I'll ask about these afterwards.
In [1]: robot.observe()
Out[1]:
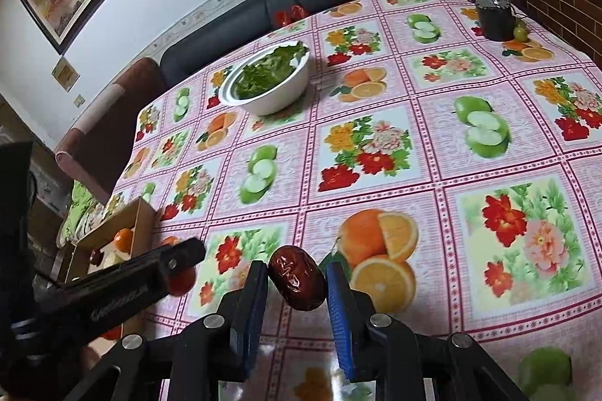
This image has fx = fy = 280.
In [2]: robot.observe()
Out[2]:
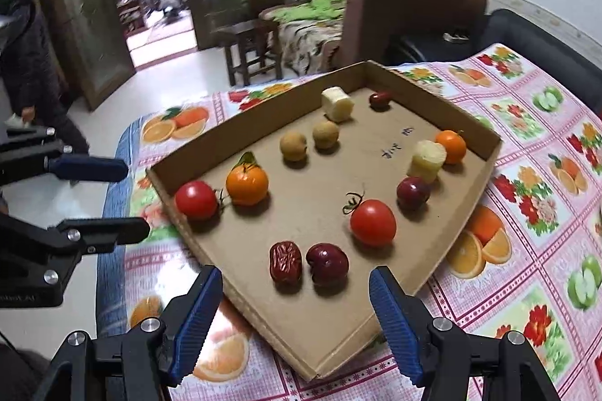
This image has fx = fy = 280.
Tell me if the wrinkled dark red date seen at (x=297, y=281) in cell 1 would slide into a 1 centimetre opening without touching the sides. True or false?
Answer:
False
